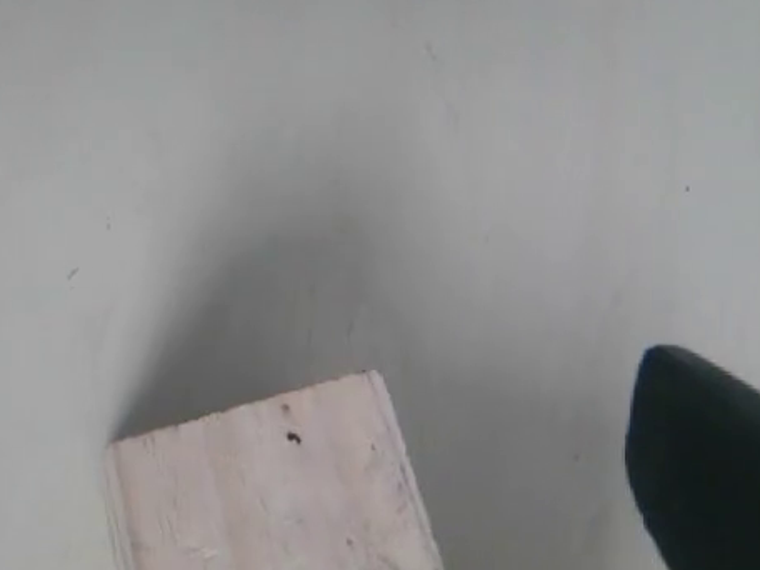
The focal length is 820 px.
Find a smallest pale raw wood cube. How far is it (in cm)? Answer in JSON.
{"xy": [277, 502], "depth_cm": 16.9}
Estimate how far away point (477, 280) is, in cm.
26.8
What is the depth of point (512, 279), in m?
0.271
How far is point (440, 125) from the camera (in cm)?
28.9
